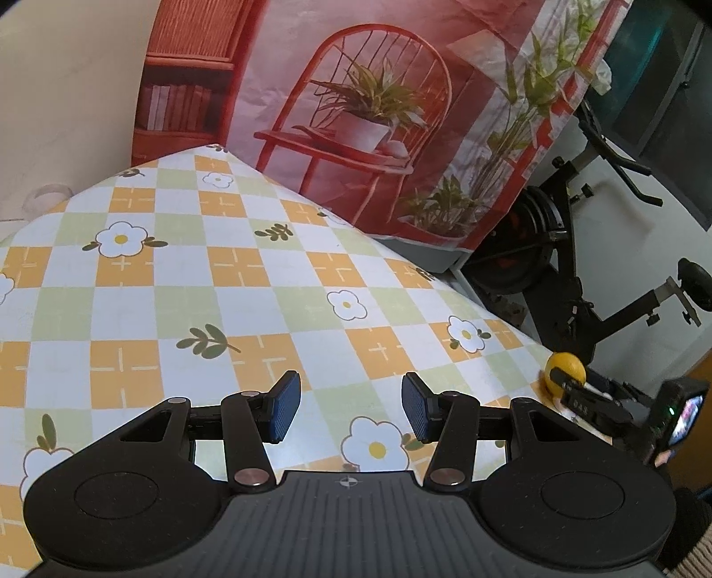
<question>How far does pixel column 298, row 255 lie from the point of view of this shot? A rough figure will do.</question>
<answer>About 36 cm.</answer>
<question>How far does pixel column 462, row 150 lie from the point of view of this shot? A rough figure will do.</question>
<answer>About 89 cm.</answer>
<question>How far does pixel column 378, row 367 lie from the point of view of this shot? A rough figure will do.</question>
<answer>About 29 cm.</answer>
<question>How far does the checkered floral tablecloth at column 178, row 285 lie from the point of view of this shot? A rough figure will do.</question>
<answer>About 26 cm.</answer>
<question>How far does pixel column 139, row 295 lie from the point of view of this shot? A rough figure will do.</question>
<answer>About 24 cm.</answer>
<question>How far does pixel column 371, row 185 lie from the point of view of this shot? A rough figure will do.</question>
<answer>About 88 cm.</answer>
